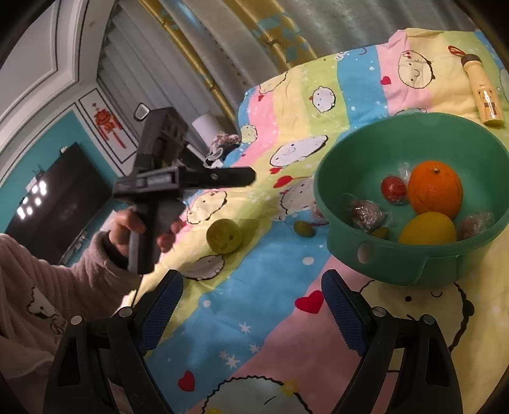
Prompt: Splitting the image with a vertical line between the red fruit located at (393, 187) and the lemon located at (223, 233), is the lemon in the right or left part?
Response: left

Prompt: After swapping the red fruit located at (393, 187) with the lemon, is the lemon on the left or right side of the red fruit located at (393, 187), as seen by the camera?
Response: right

